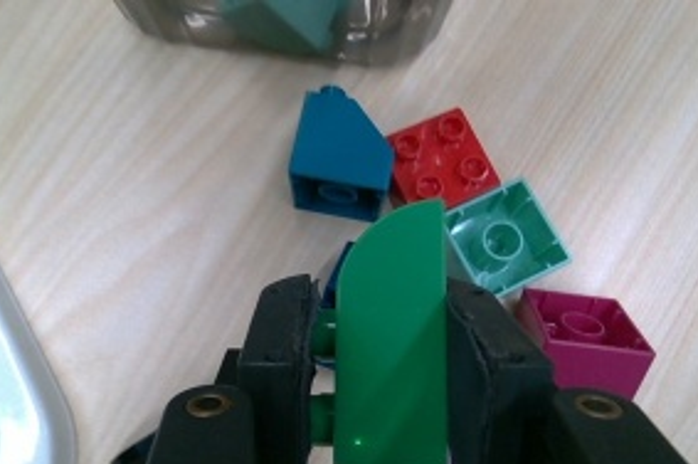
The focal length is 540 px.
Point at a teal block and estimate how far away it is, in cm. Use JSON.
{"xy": [506, 245], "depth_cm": 17.6}
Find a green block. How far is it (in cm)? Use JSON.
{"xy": [390, 378], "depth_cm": 9.3}
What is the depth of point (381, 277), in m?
0.097
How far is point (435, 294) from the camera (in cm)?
9.6
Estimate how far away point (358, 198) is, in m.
0.186
